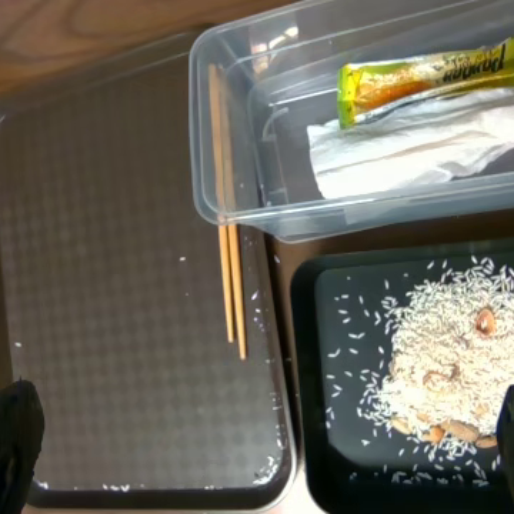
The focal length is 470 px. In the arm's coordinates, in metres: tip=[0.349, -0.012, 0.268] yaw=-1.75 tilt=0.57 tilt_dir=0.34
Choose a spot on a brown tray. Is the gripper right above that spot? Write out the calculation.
Brown tray: pixel (169, 414)
Where the gripper would land: (374, 321)
Offset right in the picture ≈ -0.176 m
Offset up in the picture ≈ -0.087 m
Picture right, in the arm's axes = (cos(yaw), sin(yaw)) = (cos(-1.75), sin(-1.75)) = (-0.178, -0.984)
Picture up, in the arm's axes = (-sin(yaw), cos(yaw)) = (0.984, -0.178)
Move = offset right * picture right + offset up * picture up = -0.176 * (-0.178, -0.984) + (-0.087) * (0.984, -0.178) = (-0.054, 0.189) m
Goal = tip + move = (0.349, -0.012) + (-0.054, 0.189) = (0.295, 0.177) m
Length of the move = sqrt((-0.054)^2 + 0.189^2) = 0.197 m
Lined up (within 0.02 m)? 0.197 >= 0.02, so no
